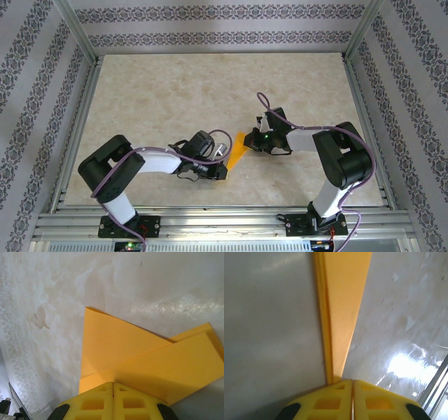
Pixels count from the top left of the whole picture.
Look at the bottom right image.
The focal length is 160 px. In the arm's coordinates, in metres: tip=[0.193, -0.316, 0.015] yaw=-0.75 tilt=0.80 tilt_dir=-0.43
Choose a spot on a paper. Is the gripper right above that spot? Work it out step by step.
Paper: at (342, 291)
Going straight down, the gripper lands at: (350, 386)
Gap right in the image ≈ -0.009 m
Gap up in the image ≈ 0.055 m
Image right, in the arm's axes = (cos(yaw), sin(yaw)) = (cos(-0.75), sin(-0.75)) = (0.732, -0.682)
Image up, in the arm's axes = (-sin(yaw), cos(yaw)) = (0.682, 0.732)
Move = gap right × image right + gap up × image up = -0.009 × (0.732, -0.682) + 0.055 × (0.682, 0.732) = (0.031, 0.046) m
Goal = tip + move = (0.193, -0.316) + (0.031, 0.046) = (0.224, -0.270) m
Length of the move = √(0.031² + 0.046²) = 0.055 m
Lined up (within 0.02 m)? 0.055 ≥ 0.02, so no
